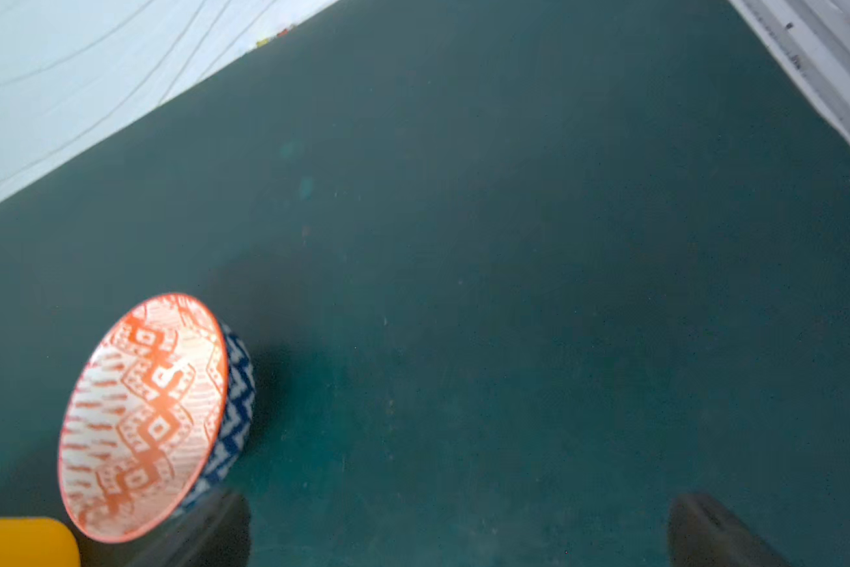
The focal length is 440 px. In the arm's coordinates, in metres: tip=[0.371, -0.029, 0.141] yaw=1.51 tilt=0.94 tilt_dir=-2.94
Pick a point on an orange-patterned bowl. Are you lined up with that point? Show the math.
Orange-patterned bowl: at (144, 418)
Spot straight below the gripper: (542, 505)
Offset right in the picture ≈ -0.243 m
Offset up in the picture ≈ 0.041 m
Picture right, in the arm's axes = (cos(yaw), sin(yaw)) = (cos(1.51), sin(1.51)) = (0.061, 0.998)
Picture up, in the arm's axes = (-sin(yaw), cos(yaw)) = (-0.998, 0.061)
Move = offset right × picture right + offset up × picture up = -0.243 × (0.061, 0.998) + 0.041 × (-0.998, 0.061) = (-0.056, -0.240) m
Target = tip + move = (0.371, -0.029) + (-0.056, -0.240) = (0.315, -0.269) m
Distance to move = √((-0.056)² + (-0.240)²) = 0.246 m
Lined up (within 0.02 m)? 0.246 ≥ 0.02, so no
